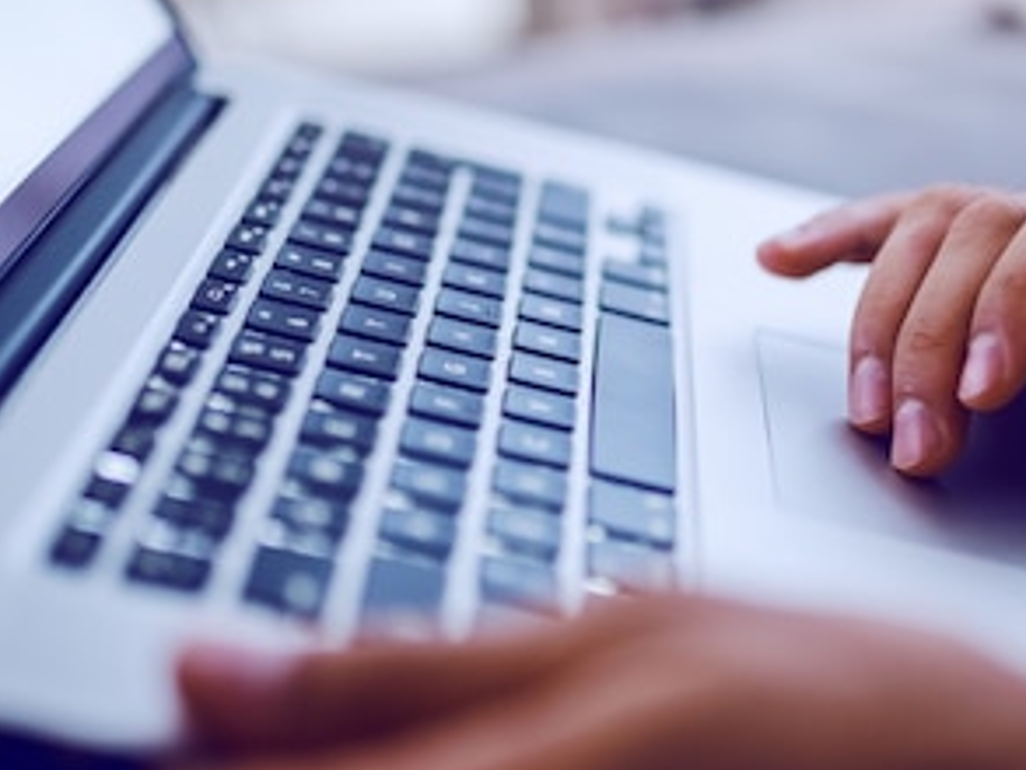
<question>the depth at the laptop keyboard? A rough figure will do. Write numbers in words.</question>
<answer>forty-nine centimetres</answer>
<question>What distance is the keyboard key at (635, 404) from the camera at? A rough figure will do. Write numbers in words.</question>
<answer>fifty-three centimetres</answer>
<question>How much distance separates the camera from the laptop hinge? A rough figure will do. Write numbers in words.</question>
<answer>forty-nine centimetres</answer>
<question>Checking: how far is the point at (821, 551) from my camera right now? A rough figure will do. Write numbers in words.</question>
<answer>forty-eight centimetres</answer>
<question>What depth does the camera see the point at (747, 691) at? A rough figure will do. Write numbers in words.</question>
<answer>thirty-three centimetres</answer>
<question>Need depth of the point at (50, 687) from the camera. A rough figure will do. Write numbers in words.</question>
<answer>thirty-six centimetres</answer>
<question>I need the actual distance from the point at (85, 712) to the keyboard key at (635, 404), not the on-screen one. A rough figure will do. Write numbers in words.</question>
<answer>twenty centimetres</answer>
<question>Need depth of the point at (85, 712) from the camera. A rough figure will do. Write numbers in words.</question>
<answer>thirty-six centimetres</answer>
